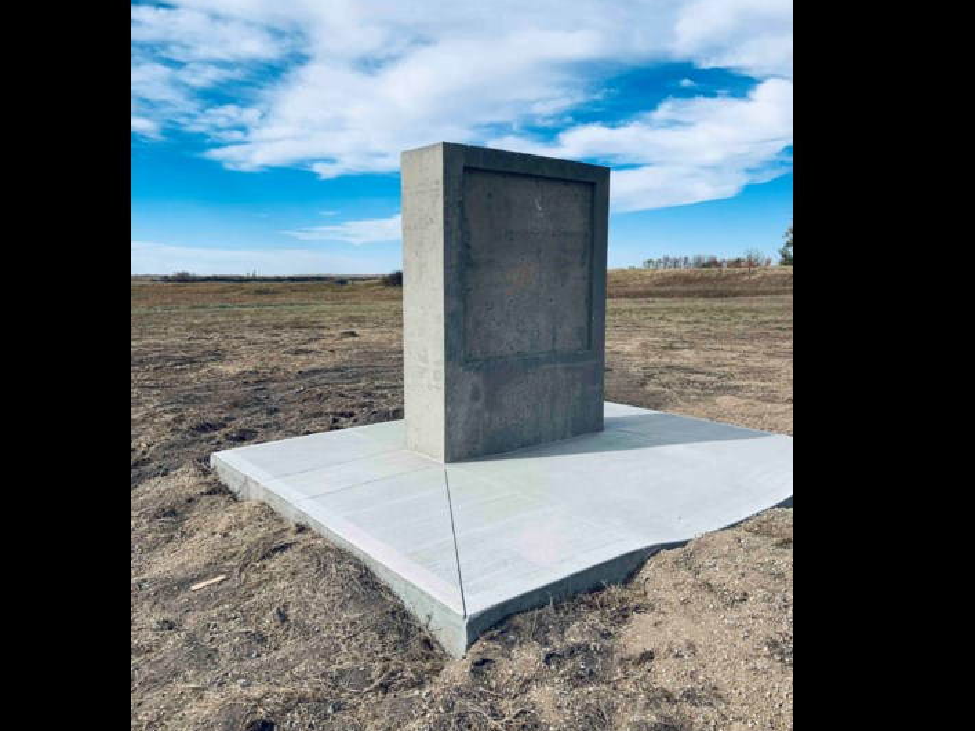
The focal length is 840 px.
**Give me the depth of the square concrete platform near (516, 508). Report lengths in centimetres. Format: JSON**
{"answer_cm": 462}

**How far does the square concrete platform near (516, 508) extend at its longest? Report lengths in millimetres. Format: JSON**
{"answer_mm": 3100}

